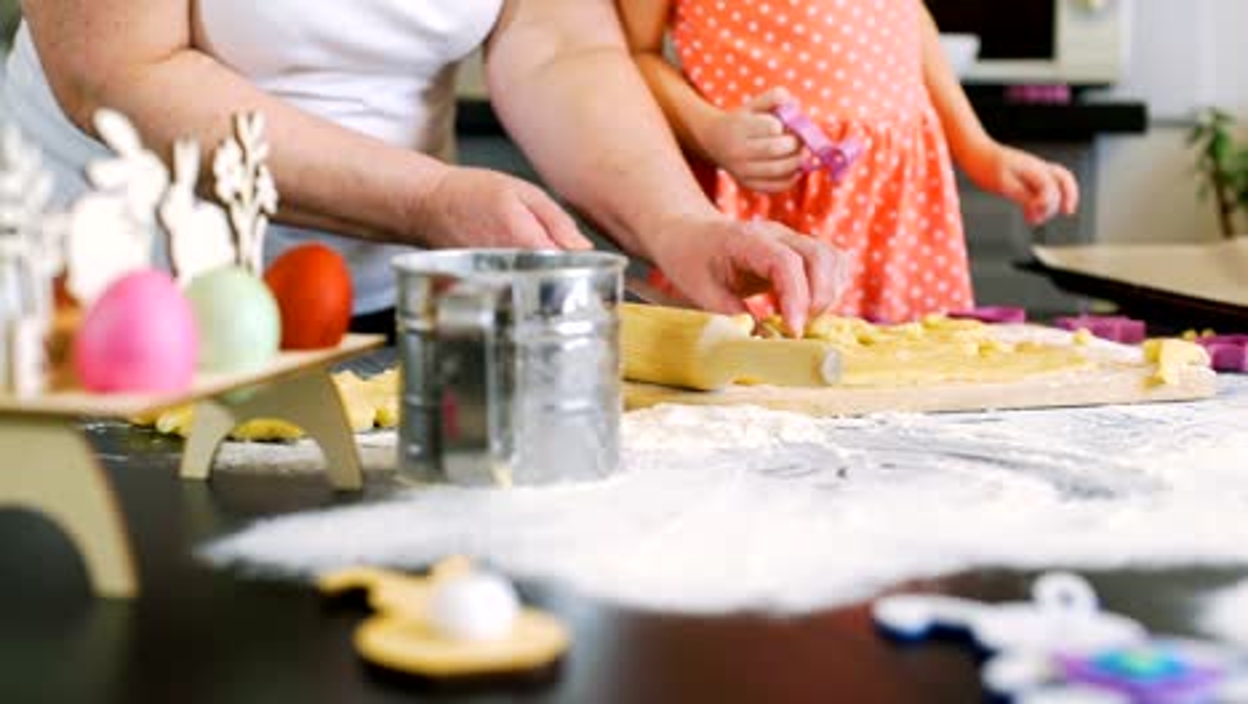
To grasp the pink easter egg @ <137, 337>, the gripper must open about 5.1 centimetres.
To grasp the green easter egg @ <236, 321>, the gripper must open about 4.6 centimetres.
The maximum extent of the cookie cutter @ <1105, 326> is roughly 6.5 centimetres.
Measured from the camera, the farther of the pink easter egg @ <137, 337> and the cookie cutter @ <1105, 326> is the cookie cutter.
